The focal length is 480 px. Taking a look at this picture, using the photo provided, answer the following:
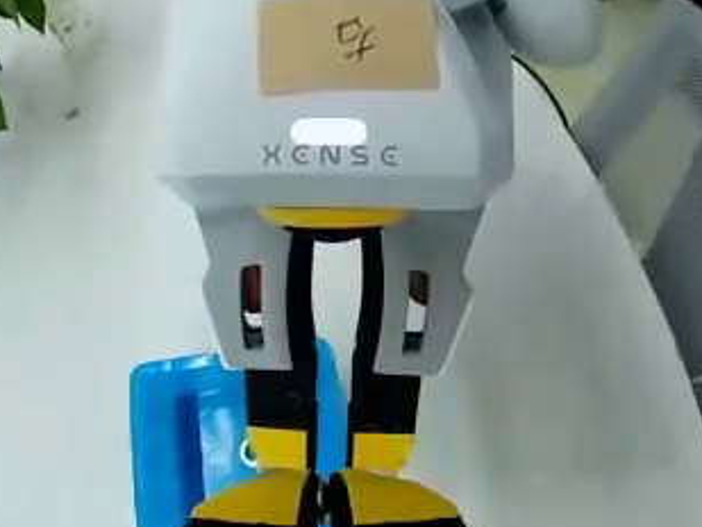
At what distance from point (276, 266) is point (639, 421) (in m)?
0.271

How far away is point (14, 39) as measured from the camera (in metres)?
0.602

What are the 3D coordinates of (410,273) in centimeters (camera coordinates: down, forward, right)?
(0.3, 14.3, 1.8)

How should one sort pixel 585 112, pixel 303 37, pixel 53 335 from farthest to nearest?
1. pixel 585 112
2. pixel 53 335
3. pixel 303 37

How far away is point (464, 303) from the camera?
0.468 ft

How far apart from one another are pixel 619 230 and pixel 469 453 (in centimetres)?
20.7

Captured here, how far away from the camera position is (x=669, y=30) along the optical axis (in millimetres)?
271

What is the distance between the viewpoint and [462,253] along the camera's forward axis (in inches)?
5.45

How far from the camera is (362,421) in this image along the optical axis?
0.152 m

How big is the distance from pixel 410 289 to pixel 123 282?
288mm

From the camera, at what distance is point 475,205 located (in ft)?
0.245

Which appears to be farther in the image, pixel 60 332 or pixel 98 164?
pixel 98 164

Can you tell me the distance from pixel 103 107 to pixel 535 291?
0.469 m

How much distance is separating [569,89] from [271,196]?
1.648m

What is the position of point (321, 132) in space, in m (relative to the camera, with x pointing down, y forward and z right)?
(-0.018, 0.065, -0.004)

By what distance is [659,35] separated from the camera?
278 millimetres

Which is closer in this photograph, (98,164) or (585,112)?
(585,112)

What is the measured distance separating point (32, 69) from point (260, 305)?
64.7cm

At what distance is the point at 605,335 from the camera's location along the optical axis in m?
0.298

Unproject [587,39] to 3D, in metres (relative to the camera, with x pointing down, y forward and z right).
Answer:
(-0.036, 0.066, 0.039)

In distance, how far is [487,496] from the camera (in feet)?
0.849

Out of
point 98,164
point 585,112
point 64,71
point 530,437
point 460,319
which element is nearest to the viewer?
point 460,319

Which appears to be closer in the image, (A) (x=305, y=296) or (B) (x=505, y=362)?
(A) (x=305, y=296)
